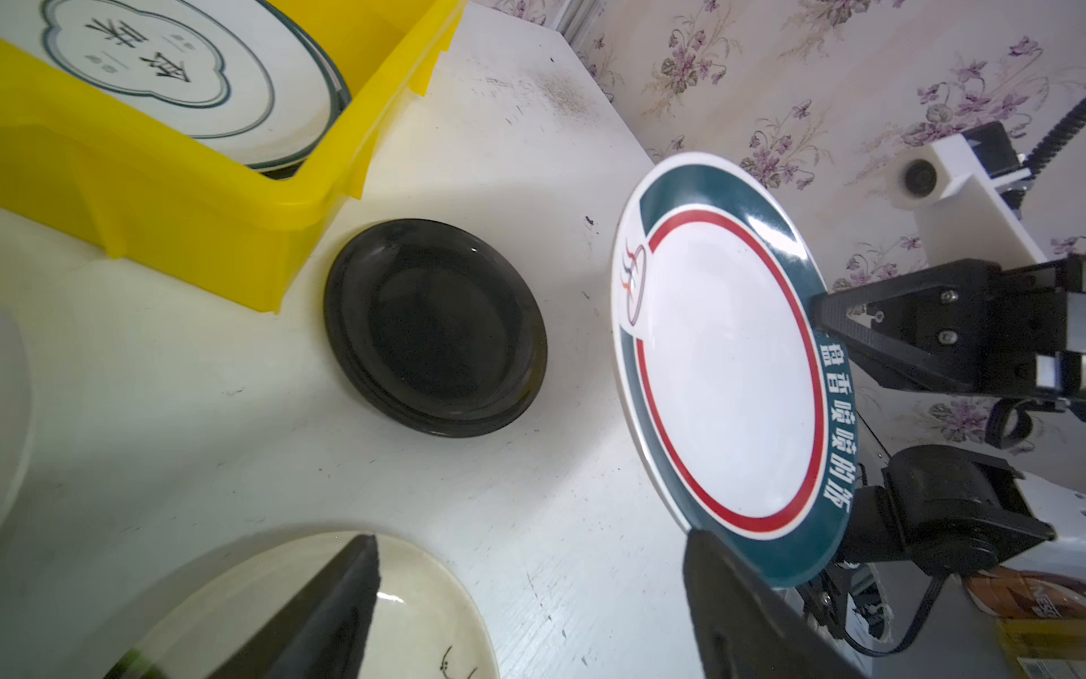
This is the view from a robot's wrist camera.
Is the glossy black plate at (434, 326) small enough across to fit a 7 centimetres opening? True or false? False
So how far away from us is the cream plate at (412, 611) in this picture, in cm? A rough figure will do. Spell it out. Eighteen centimetres
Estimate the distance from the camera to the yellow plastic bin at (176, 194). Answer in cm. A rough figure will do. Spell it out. Fourteen centimetres
